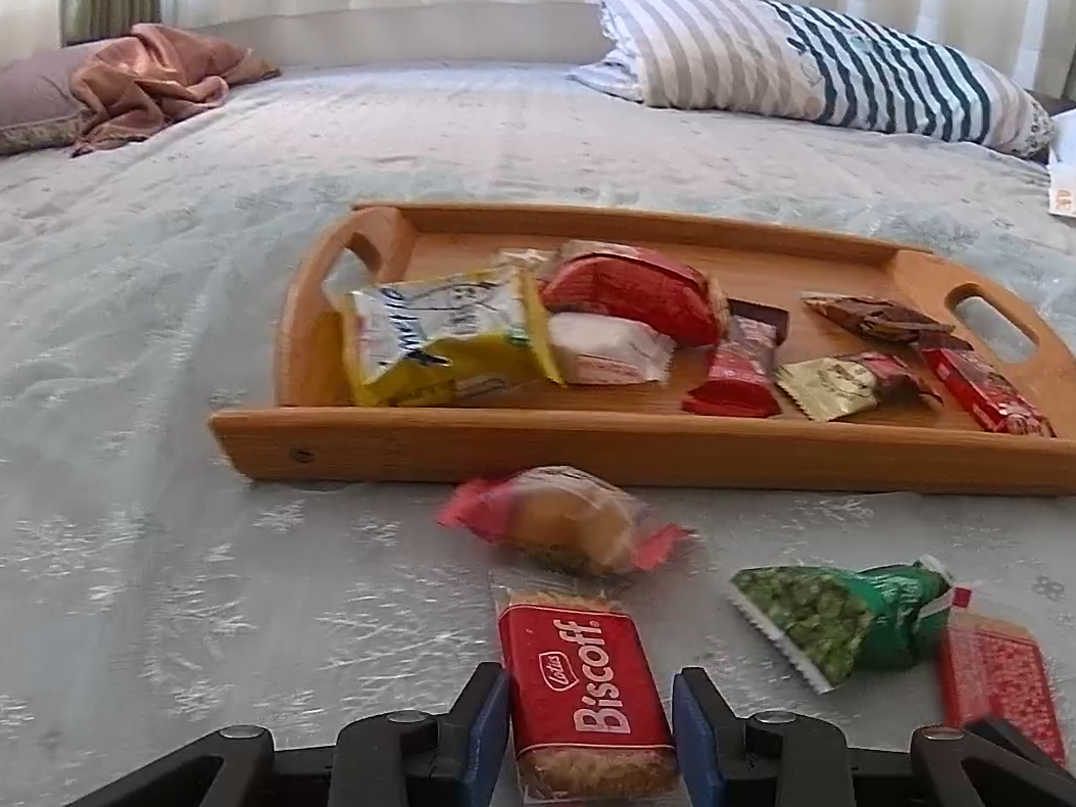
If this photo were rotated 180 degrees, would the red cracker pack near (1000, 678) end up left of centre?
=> yes
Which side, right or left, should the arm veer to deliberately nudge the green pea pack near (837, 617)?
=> right
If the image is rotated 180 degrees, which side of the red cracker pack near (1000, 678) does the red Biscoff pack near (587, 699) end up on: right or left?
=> right
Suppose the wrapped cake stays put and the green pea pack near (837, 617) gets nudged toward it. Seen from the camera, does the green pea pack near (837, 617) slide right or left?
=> left
